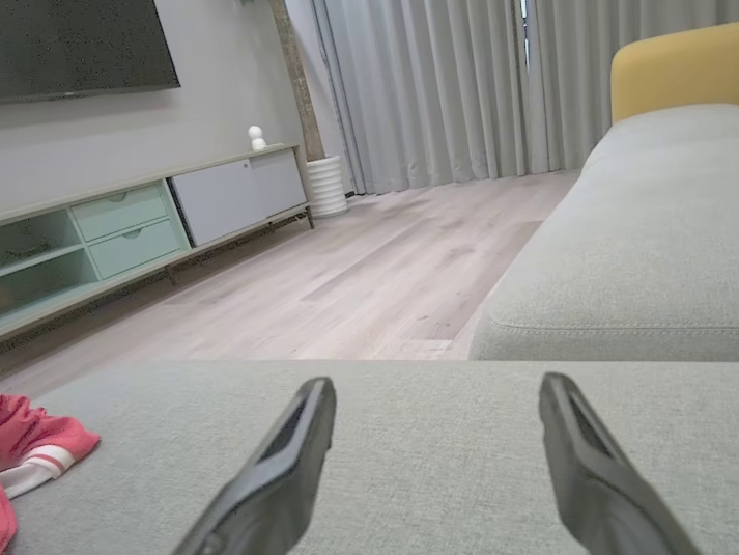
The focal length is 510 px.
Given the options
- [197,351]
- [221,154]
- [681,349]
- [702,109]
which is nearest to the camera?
[681,349]

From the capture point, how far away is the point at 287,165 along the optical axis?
3048mm

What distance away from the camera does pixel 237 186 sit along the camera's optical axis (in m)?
2.709

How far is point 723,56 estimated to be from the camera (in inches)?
84.36

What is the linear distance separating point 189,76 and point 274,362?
9.251 feet

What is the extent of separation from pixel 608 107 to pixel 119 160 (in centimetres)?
275.7

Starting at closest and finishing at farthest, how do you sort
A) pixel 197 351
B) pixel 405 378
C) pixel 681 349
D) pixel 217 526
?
pixel 217 526, pixel 405 378, pixel 681 349, pixel 197 351

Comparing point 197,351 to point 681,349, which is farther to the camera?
point 197,351

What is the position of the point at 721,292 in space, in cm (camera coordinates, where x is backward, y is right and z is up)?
(-46.6, 34.5, -1.2)

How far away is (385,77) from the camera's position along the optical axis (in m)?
3.819

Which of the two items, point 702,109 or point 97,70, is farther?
point 97,70

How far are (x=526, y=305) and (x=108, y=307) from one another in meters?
2.315

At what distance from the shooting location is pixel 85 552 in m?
0.273

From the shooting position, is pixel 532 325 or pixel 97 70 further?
pixel 97 70

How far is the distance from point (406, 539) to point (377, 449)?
7.9cm

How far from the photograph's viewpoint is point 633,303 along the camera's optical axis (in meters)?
0.501

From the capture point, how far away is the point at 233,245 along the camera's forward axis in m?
3.218

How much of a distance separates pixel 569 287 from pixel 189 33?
297.0 cm

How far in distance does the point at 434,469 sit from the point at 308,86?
351.2 cm

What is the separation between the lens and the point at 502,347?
1.830 ft

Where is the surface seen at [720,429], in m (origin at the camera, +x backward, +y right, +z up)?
(-0.243, 0.186, -0.079)

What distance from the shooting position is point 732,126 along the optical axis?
1.456 meters

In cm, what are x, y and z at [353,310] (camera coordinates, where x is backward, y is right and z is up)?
(-169.8, -5.0, -11.2)
